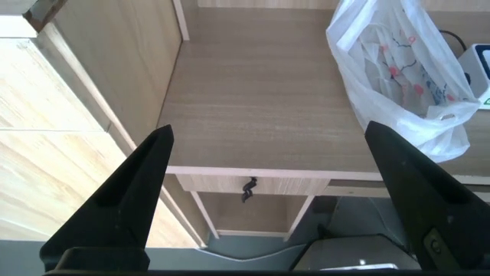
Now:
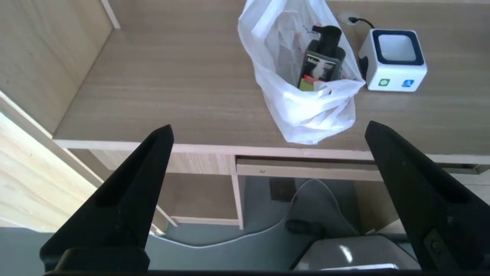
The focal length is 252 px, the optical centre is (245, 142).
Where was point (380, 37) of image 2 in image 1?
[484, 52]
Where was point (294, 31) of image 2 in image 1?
[378, 44]
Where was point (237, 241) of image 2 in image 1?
[280, 253]
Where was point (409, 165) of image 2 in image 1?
on the gripper
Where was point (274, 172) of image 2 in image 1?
[363, 193]
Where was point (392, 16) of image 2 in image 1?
[468, 26]
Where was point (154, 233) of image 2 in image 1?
[198, 247]
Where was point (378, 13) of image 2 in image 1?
[452, 22]
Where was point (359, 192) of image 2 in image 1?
hidden
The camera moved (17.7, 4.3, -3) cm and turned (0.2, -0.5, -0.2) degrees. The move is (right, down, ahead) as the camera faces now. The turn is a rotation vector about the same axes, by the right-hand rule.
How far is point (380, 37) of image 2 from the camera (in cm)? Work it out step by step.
Match in image 1: (484, 52)
Lens distortion: small
With the camera's turn undone = (484, 52) rotated by (-0.2, 0.5, 0.2) degrees = (488, 53)
Parallax in x = 488 - 380 = 108 px
Pixels from centre = 488 - 245 = 243 px
Depth = (focal length · move right - pixels from centre · move ahead) / parallax = (252 · 17.7 - 243 · (-3)) / 108 = (4460.4 - (-729)) / 108 = 5189.4 / 108 = 48.0 cm
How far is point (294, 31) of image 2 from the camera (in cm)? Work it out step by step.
Match in image 1: (378, 44)
Lens distortion: small
With the camera's turn undone = (378, 44) rotated by (-0.2, 0.5, 0.2) degrees = (381, 45)
Parallax in x = 381 - 294 = 87 px
Pixels from centre = 381 - 245 = 136 px
Depth = (focal length · move right - pixels from centre · move ahead) / parallax = (252 · 17.7 - 136 · (-3)) / 87 = (4460.4 - (-408)) / 87 = 4868.4 / 87 = 56.0 cm
